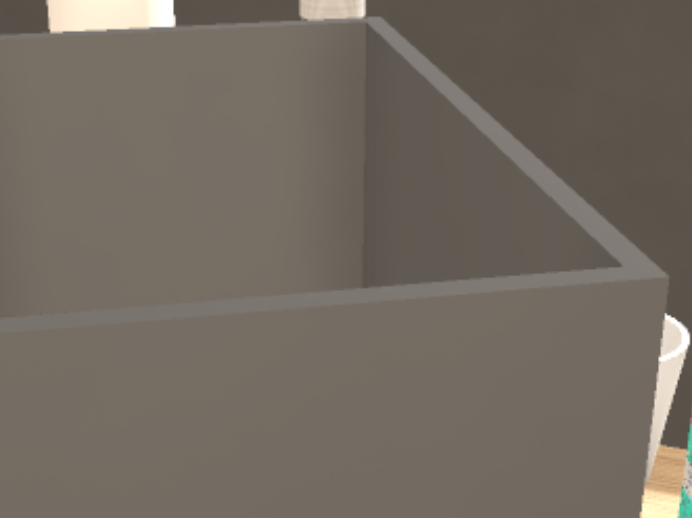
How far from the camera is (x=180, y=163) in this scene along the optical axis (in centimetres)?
60.2

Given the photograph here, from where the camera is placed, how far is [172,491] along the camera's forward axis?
0.327 m

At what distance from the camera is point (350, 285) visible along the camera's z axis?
64.2 cm

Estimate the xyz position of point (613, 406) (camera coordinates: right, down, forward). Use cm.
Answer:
(6.8, 3.8, 34.6)

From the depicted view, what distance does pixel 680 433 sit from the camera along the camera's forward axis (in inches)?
41.26

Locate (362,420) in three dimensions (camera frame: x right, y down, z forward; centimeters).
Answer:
(0.4, 4.0, 33.1)

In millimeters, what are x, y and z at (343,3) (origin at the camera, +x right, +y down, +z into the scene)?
(-1, -115, 621)

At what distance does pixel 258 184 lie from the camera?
0.614 m

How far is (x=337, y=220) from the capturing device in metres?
0.629

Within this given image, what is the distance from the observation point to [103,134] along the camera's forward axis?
0.590 meters

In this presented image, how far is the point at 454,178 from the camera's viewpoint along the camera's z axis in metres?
0.481

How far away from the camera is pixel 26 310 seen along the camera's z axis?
0.612 meters
